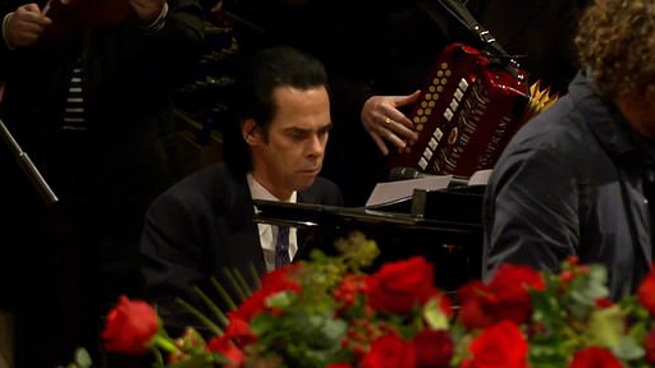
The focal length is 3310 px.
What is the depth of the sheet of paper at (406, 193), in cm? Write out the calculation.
Edge pixels: (369, 197), (452, 179)
Physical span ~ 19.3 cm
Span in the image = sqrt((452 - 369)**2 + (197 - 179)**2) = 85 px
Distance from the camera = focal length * physical span / span in the image = 3310 * 19.3 / 85 = 751.6 cm
